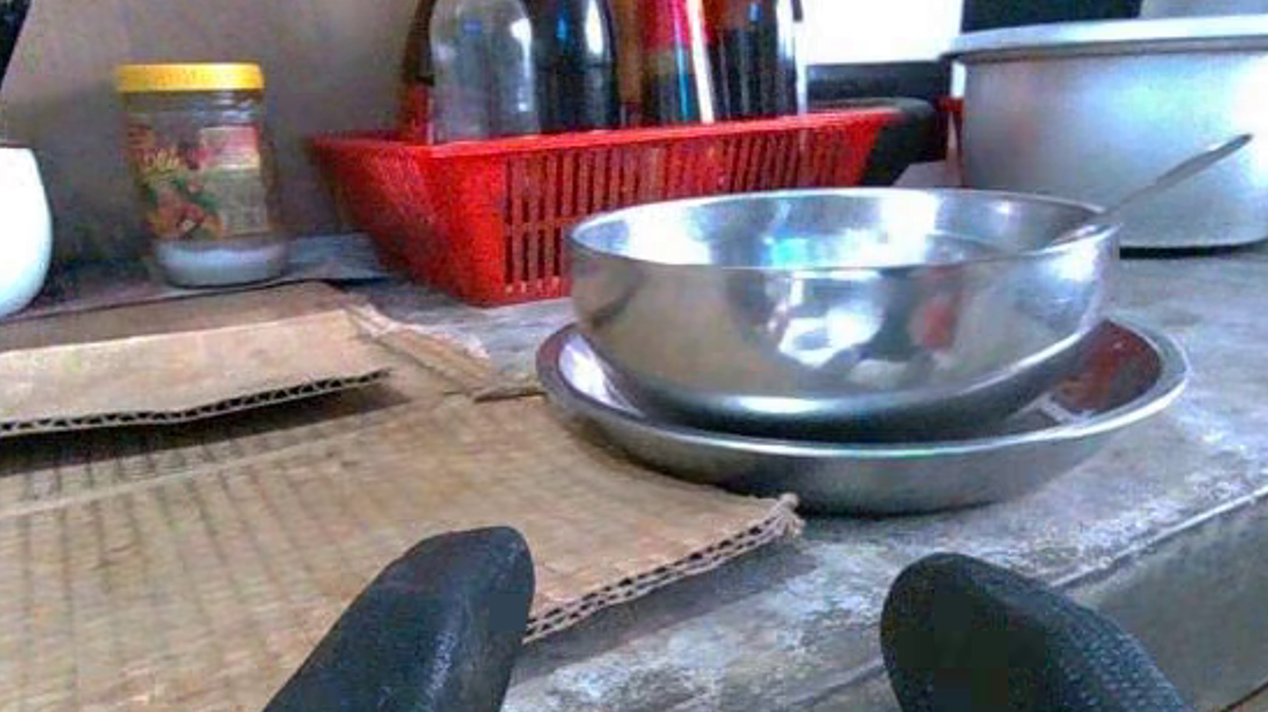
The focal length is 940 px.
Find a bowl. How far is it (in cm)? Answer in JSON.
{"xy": [861, 314], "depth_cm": 19.8}
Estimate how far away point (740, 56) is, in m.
0.542
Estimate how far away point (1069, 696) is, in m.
0.070
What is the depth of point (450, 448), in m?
0.275
